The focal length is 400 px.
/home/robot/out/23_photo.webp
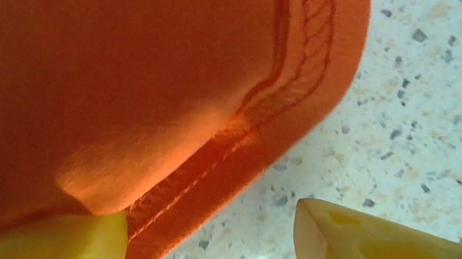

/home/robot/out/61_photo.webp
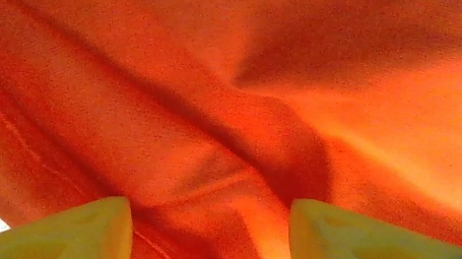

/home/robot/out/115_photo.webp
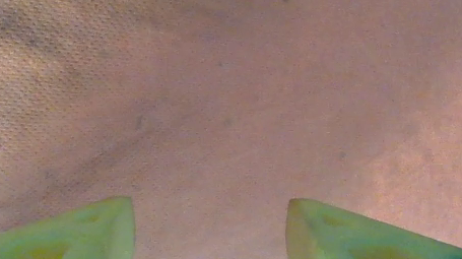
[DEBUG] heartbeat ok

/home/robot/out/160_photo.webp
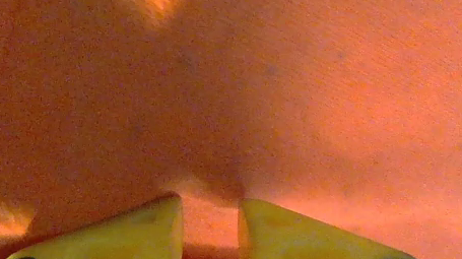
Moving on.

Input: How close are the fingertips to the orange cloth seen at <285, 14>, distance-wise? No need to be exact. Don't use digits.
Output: two inches
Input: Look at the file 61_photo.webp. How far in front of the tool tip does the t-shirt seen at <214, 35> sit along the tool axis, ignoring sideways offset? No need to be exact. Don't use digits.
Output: three inches
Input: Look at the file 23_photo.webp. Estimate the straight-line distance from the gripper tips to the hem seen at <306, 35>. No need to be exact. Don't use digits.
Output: two inches
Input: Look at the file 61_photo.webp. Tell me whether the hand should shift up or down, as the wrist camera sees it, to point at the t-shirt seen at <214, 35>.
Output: up
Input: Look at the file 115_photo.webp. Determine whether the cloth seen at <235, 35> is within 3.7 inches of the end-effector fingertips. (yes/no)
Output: yes
